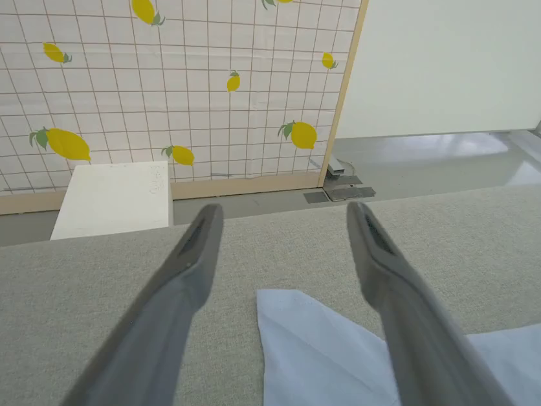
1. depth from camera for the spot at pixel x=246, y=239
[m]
Around 0.369 m.
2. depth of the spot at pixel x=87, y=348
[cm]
Approximately 25.6 cm.
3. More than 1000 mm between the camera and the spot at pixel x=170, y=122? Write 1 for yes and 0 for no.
0
